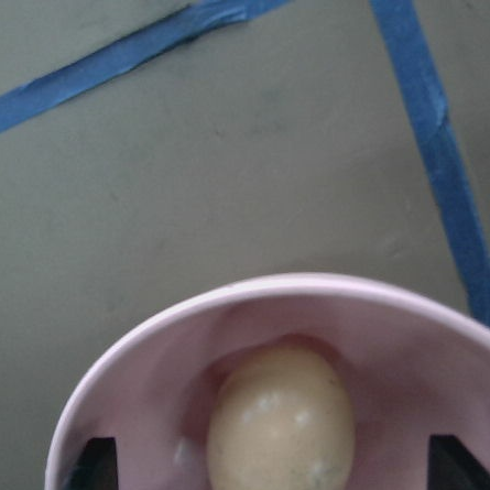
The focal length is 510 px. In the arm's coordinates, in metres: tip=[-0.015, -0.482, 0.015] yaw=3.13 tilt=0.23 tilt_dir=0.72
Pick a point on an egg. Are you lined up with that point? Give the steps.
Egg: at (282, 421)
Going straight down, the gripper lands at: (269, 448)
Offset right in the image ≈ 0.006 m
Offset up in the image ≈ 0.022 m
Image right, in the arm's axes = (cos(yaw), sin(yaw)) = (cos(3.13), sin(3.13)) = (-1.000, 0.012)
Image up, in the arm's axes = (-sin(yaw), cos(yaw)) = (-0.012, -1.000)
Move = offset right × image right + offset up × image up = 0.006 × (-1.000, 0.012) + 0.022 × (-0.012, -1.000) = (-0.006, -0.022) m
Goal = tip + move = (-0.015, -0.482) + (-0.006, -0.022) = (-0.021, -0.504) m
Length of the move = √((-0.006)² + (-0.022)²) = 0.023 m
Lined up (within 0.02 m)? 0.023 ≥ 0.02, so no
